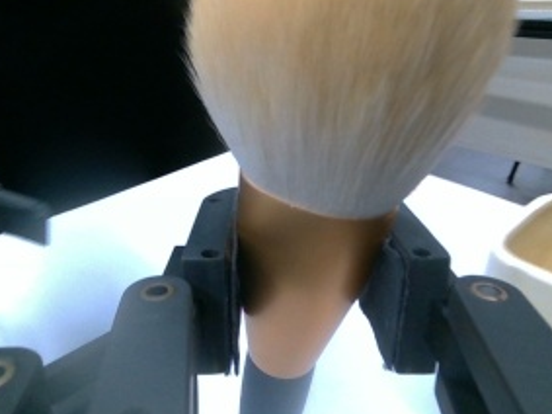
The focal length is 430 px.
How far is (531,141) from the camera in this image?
138.6 cm

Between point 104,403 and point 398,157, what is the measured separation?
0.163 ft

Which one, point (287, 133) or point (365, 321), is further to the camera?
point (365, 321)

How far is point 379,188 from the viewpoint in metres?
0.068

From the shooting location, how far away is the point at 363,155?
0.202 feet

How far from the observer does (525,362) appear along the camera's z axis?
0.055 m

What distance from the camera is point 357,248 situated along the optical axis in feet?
0.261

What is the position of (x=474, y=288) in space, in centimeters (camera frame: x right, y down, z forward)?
(3.3, 1.4, 7.2)

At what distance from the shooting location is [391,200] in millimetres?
72

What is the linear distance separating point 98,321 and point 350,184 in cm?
31.6

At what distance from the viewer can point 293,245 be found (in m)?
0.078

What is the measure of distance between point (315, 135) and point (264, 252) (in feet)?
0.099

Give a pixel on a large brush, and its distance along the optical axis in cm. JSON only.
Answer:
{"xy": [338, 110], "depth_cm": 5.7}

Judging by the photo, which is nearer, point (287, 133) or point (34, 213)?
point (287, 133)

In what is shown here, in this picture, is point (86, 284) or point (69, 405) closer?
point (69, 405)

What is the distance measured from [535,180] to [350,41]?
2017 mm

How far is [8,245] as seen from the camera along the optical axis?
1.419 feet

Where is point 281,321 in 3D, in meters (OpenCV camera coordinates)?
(0.001, 0.025, 0.092)
